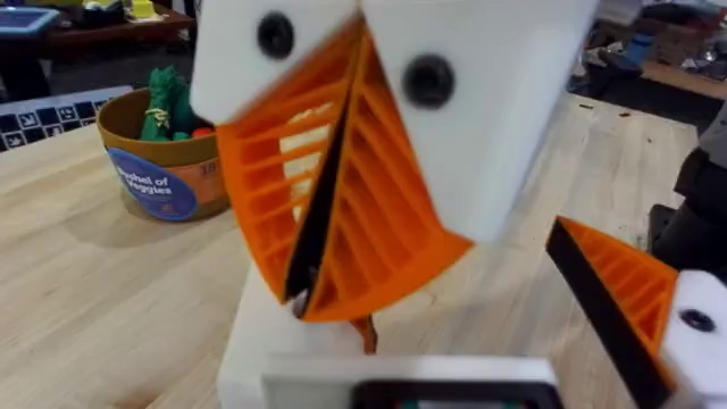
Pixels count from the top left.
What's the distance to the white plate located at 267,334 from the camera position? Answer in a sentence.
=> The z-distance from the camera to the white plate located at 267,334 is 115 millimetres.
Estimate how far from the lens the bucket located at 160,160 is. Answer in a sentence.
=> From the lens, the bucket located at 160,160 is about 370 millimetres away.
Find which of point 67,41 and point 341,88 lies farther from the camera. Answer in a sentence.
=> In terms of distance to the camera, between point 67,41 and point 341,88 the larger belongs to point 67,41.
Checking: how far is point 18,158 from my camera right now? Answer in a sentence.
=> From where the picture was taken, point 18,158 is about 497 millimetres away.
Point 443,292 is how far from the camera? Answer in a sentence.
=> In this image, the depth of point 443,292 is roughly 383 millimetres.
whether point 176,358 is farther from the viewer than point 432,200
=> yes
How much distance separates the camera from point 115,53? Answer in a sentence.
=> The camera depth at point 115,53 is 3386 millimetres.
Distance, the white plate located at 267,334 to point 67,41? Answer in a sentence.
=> The real-world distance between the white plate located at 267,334 and point 67,41 is approximately 1453 millimetres.
